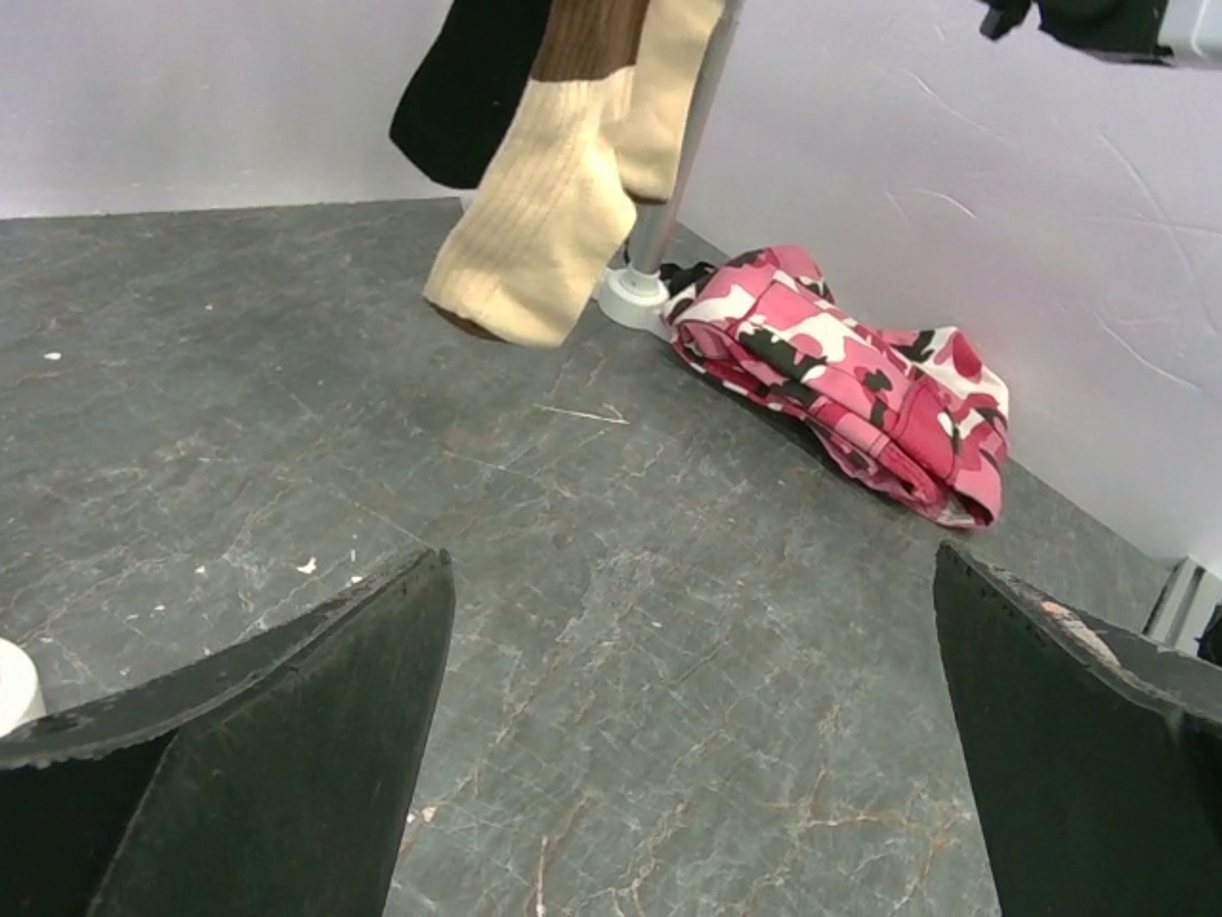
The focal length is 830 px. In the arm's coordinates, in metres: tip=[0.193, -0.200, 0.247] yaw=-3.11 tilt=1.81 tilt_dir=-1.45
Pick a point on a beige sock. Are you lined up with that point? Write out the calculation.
Beige sock: pixel (674, 42)
Going straight down, the gripper lands: below the picture
Gap right in the picture ~ -0.022 m
Gap up in the picture ~ 0.281 m
Picture right, in the arm's axes = (cos(yaw), sin(yaw)) = (cos(-3.11), sin(-3.11)) = (-1.000, -0.032)
Picture up, in the arm's axes = (-sin(yaw), cos(yaw)) = (0.032, -1.000)
Move = gap right * picture right + gap up * picture up = -0.022 * (-1.000, -0.032) + 0.281 * (0.032, -1.000) = (0.031, -0.280) m
New position = tip + move = (0.193, -0.200) + (0.031, -0.280) = (0.224, -0.480) m
Distance to move = sqrt(0.031**2 + (-0.280)**2) = 0.282 m
Lined up (within 0.02 m)? 0.282 >= 0.02, so no
